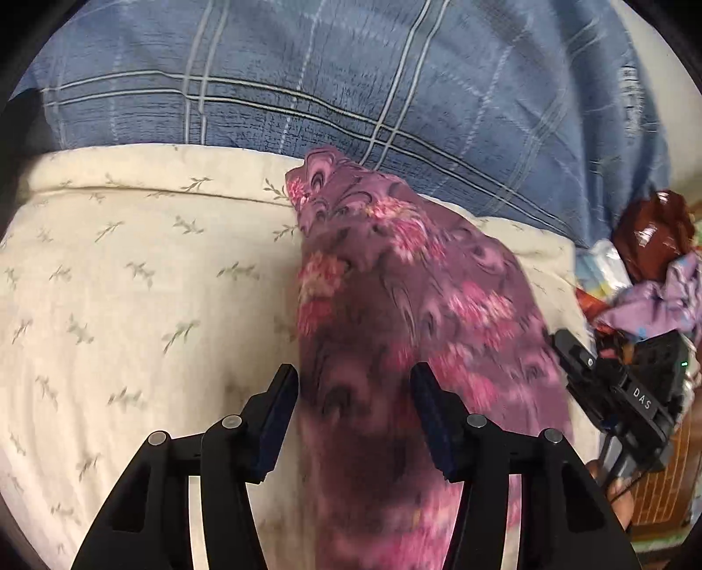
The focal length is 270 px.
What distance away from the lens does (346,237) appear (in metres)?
0.142

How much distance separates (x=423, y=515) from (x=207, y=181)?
0.857ft

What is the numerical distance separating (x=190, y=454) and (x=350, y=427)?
0.063m

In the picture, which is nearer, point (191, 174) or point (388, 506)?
point (388, 506)

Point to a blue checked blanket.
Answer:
(351, 79)

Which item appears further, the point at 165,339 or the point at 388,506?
the point at 165,339

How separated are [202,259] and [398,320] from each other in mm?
127

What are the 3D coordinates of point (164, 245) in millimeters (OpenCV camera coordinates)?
(-127, -33, 150)

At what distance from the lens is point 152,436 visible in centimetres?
6.1

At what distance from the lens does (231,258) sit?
0.163m

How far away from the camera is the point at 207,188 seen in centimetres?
19.0

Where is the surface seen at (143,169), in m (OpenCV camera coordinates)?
(-0.181, -0.109, 0.164)

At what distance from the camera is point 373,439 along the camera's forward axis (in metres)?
0.097

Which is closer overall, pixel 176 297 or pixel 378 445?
pixel 378 445

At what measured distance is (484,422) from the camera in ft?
0.236

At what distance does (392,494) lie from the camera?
8.3cm

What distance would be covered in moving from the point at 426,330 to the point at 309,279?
0.214ft

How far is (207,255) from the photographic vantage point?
15.8cm
